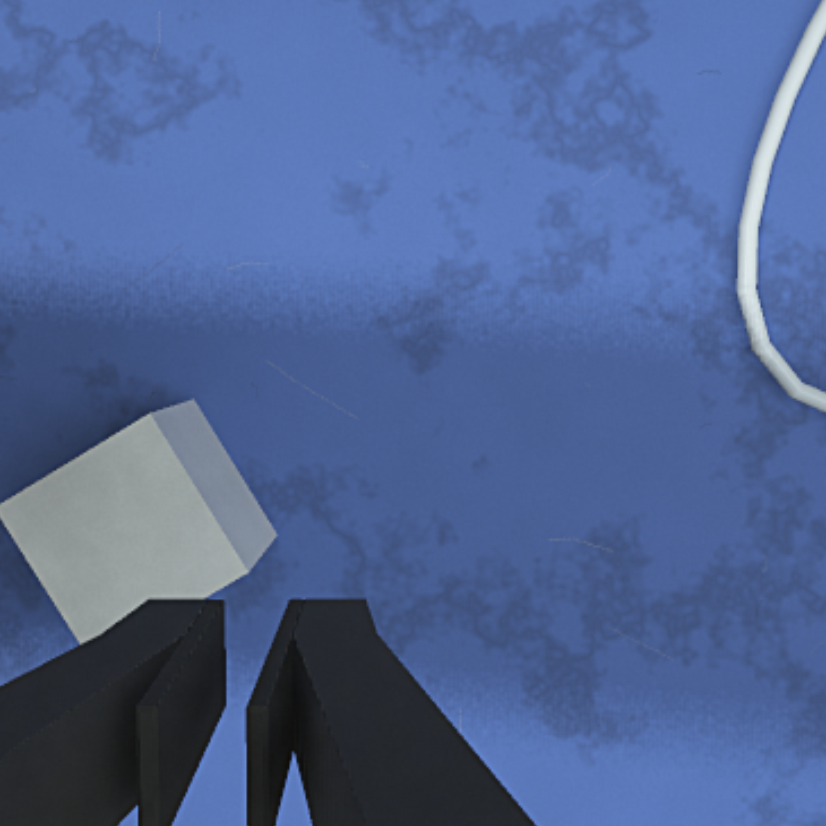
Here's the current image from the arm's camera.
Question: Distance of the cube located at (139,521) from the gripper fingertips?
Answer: Around 7.2 cm, I'd say.

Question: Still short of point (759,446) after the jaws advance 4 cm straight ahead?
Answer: yes

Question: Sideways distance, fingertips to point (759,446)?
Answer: Estimate: 10.1 cm to the right.

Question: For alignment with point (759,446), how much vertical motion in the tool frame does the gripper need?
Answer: 1.7 cm up.

